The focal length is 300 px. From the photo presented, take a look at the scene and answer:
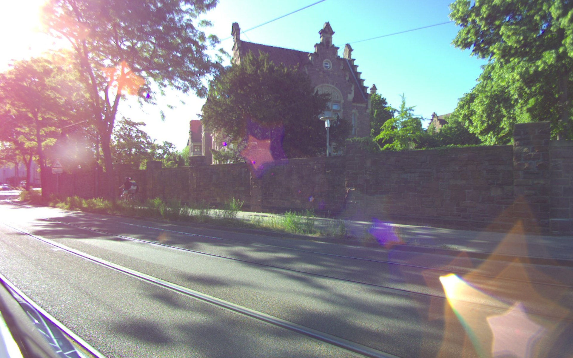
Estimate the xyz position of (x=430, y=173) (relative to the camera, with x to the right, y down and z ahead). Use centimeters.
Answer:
(448, -12, 899)

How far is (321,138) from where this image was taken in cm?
2085

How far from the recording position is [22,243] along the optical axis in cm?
775

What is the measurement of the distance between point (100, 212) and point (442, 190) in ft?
51.1

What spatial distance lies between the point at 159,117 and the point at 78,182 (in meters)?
14.0

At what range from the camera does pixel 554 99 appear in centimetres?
1590

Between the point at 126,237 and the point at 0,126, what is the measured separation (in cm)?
3637

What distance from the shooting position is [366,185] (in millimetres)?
10252

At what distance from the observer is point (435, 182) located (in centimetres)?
894

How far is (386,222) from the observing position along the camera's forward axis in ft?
32.0

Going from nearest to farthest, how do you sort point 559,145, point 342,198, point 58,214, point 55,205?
1. point 559,145
2. point 342,198
3. point 58,214
4. point 55,205

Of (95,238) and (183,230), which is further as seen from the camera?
(183,230)

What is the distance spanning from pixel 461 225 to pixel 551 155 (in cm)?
265

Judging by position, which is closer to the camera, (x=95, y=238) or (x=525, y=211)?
(x=525, y=211)

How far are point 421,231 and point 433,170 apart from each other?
6.43ft

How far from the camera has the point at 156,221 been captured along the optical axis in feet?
39.0

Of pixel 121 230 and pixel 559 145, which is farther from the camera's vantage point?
pixel 121 230

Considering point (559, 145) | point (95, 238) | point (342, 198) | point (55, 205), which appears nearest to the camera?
point (559, 145)

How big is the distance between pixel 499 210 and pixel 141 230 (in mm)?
10855

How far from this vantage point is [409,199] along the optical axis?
30.8 ft

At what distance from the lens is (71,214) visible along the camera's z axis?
15819mm

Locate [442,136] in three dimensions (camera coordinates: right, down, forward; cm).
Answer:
(3746, -941, 6946)

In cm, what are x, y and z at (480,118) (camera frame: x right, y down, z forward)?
(1039, -303, 1554)
